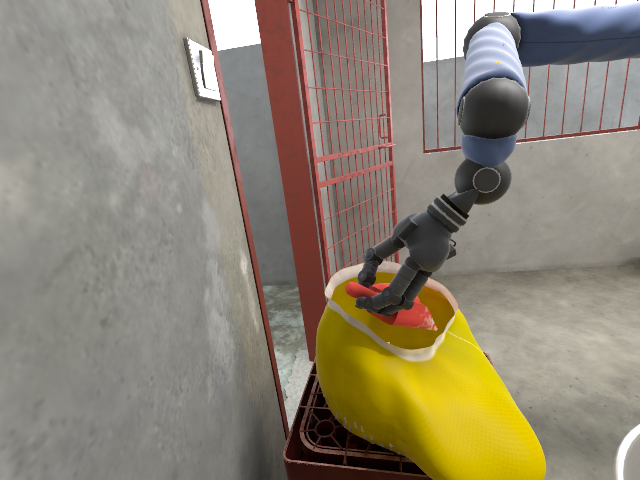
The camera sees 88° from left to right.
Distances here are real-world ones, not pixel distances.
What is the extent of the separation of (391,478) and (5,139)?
23.79 inches

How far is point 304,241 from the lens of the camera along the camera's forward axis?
164.5 cm

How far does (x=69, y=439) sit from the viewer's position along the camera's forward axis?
0.28 metres

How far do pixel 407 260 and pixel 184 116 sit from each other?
0.40 m

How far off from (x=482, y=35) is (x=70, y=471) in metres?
0.90

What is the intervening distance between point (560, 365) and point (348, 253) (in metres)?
1.57

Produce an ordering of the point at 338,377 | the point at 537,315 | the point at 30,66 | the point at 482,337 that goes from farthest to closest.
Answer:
the point at 537,315
the point at 482,337
the point at 338,377
the point at 30,66

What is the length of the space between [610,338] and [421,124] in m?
1.72

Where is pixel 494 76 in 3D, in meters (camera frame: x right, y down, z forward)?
(0.247, -0.232, 0.466)

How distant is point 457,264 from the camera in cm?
269.3

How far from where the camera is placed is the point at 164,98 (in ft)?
1.46

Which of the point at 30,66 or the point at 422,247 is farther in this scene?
the point at 422,247

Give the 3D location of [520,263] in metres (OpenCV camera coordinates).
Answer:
(1.602, 0.188, 2.629)

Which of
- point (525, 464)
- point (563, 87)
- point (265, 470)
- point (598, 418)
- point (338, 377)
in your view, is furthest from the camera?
point (563, 87)

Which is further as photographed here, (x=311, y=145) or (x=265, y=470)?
(x=311, y=145)

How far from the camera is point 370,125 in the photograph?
2440 millimetres

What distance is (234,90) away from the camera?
8.124 feet

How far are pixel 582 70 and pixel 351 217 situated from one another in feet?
11.05

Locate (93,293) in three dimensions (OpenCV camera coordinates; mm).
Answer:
(-213, 50, 309)

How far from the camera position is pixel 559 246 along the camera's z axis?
2551 mm

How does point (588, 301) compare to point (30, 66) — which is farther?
point (588, 301)

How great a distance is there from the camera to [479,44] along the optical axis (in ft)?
2.05

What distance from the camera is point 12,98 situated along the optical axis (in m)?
0.25
